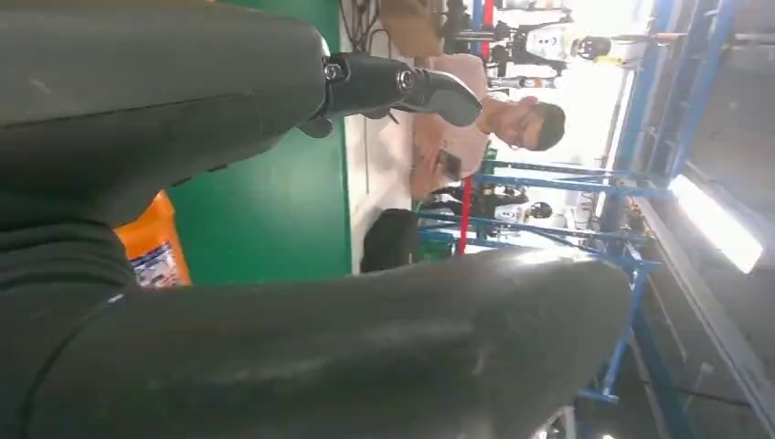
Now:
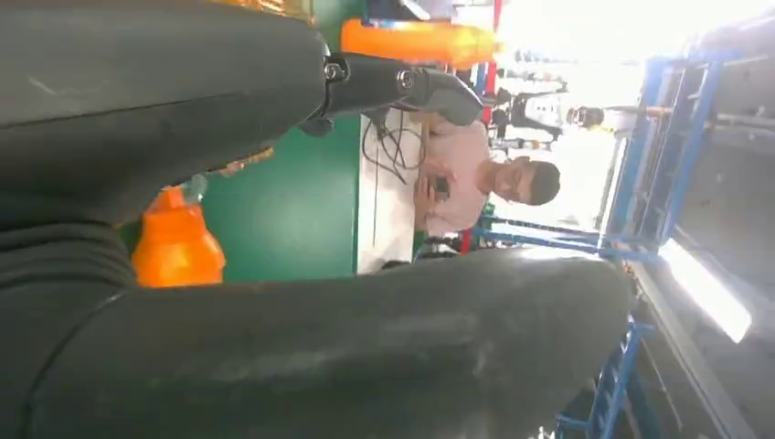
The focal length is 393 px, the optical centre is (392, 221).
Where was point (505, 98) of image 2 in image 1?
[504, 32]
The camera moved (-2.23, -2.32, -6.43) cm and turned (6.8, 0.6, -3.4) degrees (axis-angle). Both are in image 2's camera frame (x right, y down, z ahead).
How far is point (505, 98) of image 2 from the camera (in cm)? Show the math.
Same point in image 1: (504, 32)
Lens distortion: small
Corrected for the turn = (504, 32) rotated by (-6.8, -0.6, 3.4) degrees = (504, 93)
Disparity in y = 93 - 98 = -5 px, too small to triangulate
Depth by eye ≈ 337.3 cm
